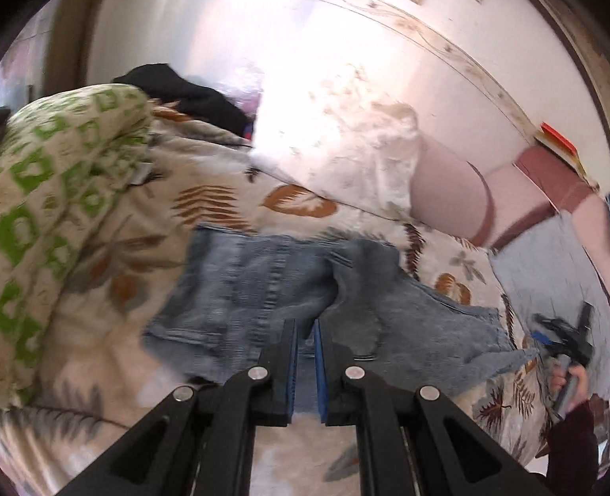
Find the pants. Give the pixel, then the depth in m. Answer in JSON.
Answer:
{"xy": [269, 299], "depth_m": 0.221}

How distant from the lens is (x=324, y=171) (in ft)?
1.512

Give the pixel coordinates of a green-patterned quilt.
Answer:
[51, 188]

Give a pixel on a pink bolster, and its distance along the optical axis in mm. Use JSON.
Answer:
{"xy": [447, 188], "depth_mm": 607}

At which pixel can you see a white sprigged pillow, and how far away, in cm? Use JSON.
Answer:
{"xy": [340, 140], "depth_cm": 44.7}

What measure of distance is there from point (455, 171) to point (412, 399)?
0.756m

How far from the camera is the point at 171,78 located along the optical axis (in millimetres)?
445

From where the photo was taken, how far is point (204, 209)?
1.119 feet

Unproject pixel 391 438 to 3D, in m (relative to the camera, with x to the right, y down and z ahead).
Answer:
(0.022, 0.048, 0.044)

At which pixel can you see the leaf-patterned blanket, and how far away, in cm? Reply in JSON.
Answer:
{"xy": [122, 370], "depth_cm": 14.7}

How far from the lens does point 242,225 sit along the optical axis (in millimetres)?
347

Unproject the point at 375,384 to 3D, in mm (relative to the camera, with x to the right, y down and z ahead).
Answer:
(23, 44, 68)

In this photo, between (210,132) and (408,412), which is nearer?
(408,412)

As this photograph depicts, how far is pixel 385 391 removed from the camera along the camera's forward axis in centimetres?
6.4

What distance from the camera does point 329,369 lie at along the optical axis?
0.079 meters

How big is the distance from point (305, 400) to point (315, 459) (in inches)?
2.78

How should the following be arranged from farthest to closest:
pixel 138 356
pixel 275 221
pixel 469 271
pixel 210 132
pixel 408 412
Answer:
pixel 469 271 > pixel 210 132 > pixel 275 221 > pixel 138 356 > pixel 408 412

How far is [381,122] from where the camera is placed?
494 millimetres

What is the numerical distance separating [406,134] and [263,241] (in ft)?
1.591

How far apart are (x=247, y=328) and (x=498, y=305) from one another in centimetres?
66.7

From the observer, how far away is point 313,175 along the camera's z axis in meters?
0.463
